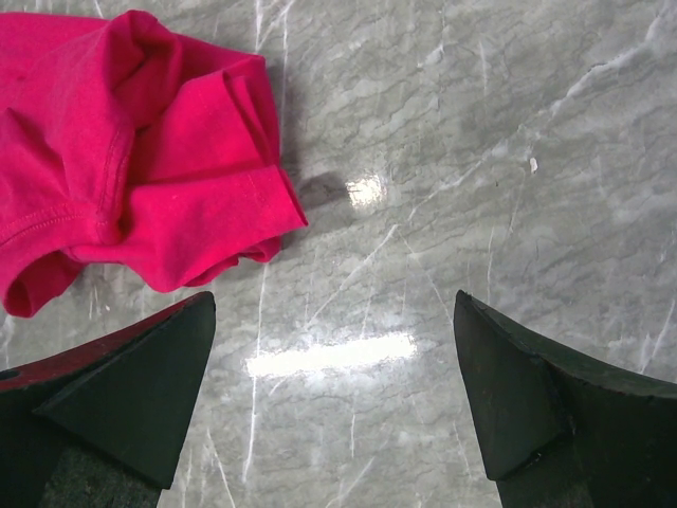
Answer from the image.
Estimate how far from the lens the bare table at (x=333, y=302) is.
27.2 cm
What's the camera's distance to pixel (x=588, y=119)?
21.6 cm
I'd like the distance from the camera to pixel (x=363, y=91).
25.1 cm
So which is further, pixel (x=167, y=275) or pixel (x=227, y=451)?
pixel (x=227, y=451)
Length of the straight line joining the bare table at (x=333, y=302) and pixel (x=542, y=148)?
15.3 cm
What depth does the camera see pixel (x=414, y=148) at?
24.6 cm
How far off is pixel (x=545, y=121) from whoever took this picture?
22.2 cm
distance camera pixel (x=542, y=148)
22.4 cm
